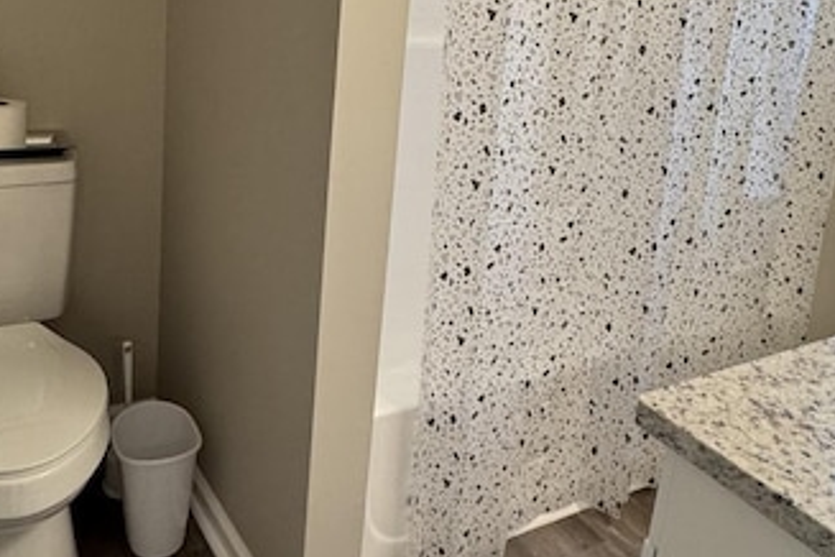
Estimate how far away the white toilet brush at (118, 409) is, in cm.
190.7
